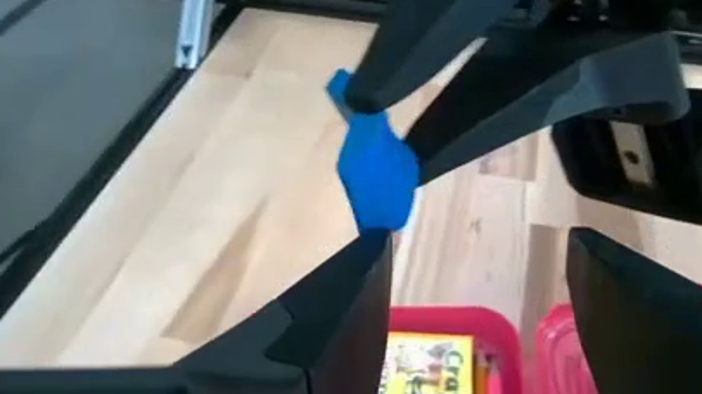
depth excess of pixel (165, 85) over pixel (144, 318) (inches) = 5.7
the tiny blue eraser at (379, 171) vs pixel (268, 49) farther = pixel (268, 49)
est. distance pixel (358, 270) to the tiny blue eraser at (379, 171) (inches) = 1.3
